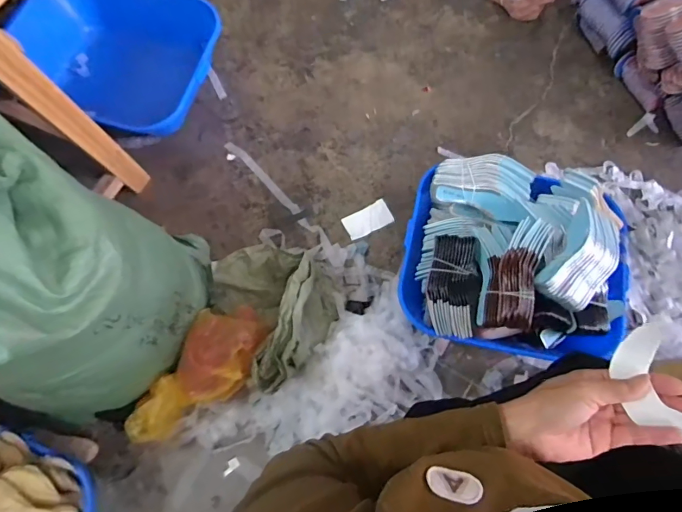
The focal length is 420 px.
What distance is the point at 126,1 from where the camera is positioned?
1.547 m

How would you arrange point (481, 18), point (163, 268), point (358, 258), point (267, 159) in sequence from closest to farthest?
1. point (163, 268)
2. point (358, 258)
3. point (267, 159)
4. point (481, 18)

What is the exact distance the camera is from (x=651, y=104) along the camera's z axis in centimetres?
136.8

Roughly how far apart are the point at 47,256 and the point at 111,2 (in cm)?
119.8

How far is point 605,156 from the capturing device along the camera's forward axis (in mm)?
1355

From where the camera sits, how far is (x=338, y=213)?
4.414 feet

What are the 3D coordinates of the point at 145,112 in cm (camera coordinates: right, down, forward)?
(-75.8, -56.3, 173.1)

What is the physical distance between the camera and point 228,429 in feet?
3.799

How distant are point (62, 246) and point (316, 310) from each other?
0.610 meters

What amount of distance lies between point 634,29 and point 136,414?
6.273 feet

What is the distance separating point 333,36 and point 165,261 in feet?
3.568

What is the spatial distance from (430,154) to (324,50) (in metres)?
0.546

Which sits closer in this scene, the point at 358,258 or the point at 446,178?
the point at 446,178

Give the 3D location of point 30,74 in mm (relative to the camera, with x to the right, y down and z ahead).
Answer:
(-638, -377, 940)

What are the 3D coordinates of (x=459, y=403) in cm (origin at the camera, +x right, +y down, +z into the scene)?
(19.5, 24.1, 66.5)

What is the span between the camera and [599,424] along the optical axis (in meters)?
0.357

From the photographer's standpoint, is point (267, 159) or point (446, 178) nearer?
point (446, 178)

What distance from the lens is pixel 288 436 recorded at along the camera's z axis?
109.7 centimetres

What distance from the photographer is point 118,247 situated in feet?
2.680

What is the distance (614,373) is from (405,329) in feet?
2.691

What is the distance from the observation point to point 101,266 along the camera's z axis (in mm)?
777

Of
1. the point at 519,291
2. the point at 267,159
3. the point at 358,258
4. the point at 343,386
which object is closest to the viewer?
the point at 519,291

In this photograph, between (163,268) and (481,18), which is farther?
(481,18)
